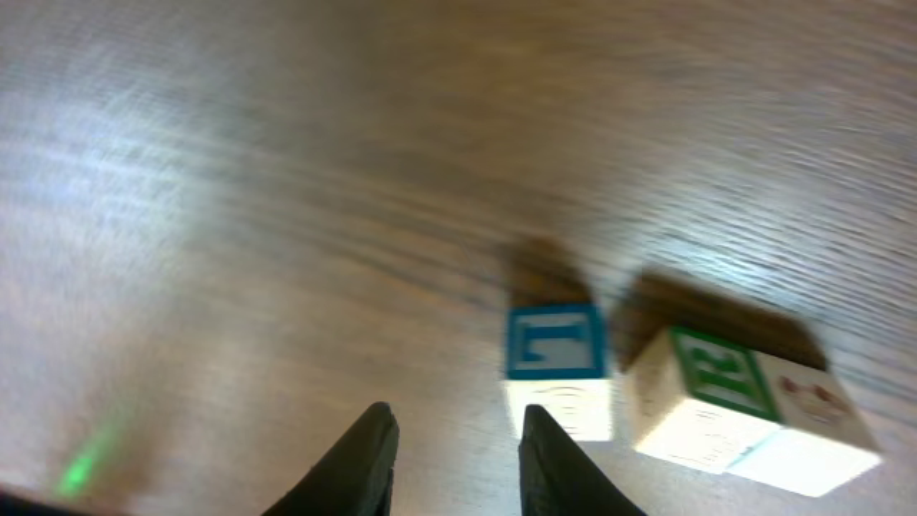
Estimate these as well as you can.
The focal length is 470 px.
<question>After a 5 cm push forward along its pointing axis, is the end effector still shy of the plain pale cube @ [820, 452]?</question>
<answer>no</answer>
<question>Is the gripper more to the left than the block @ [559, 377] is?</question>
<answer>yes</answer>
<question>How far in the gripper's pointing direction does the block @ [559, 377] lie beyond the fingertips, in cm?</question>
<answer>3.4</answer>
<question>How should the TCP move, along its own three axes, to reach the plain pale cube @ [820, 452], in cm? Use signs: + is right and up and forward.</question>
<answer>[+10.3, -3.3, +2.4]</answer>
